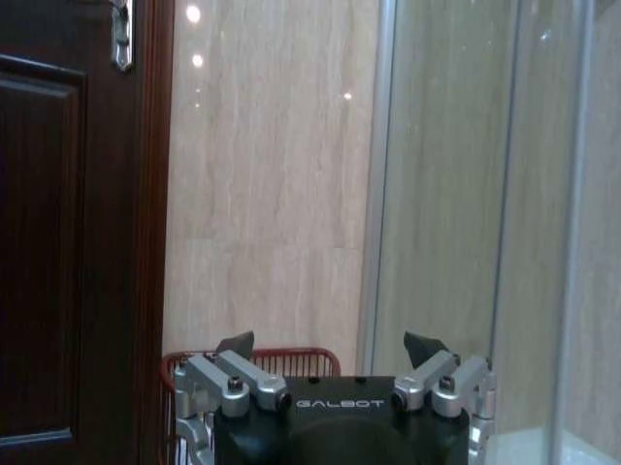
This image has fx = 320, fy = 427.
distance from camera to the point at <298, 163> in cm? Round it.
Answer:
81 cm
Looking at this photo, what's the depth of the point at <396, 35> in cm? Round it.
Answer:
84 cm
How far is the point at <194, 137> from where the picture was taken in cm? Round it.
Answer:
72 cm
